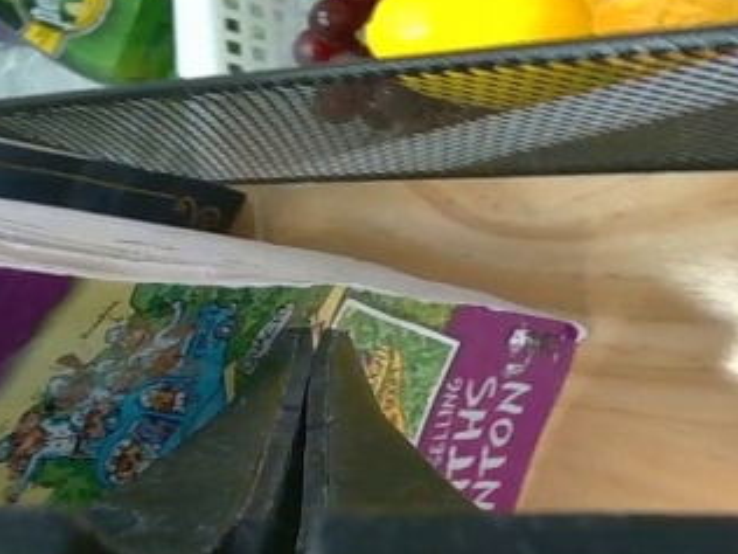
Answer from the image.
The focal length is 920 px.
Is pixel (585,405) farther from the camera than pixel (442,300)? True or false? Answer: true
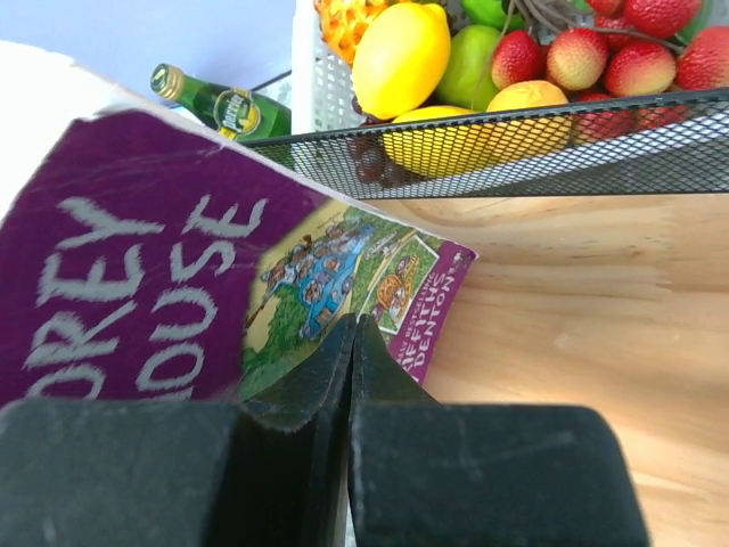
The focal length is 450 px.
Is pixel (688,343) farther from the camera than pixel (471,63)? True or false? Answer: false
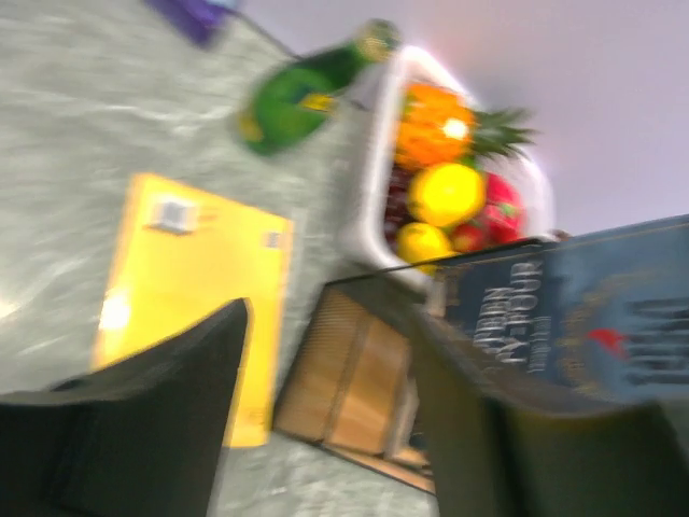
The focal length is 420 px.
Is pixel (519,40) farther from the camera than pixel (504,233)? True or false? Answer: false
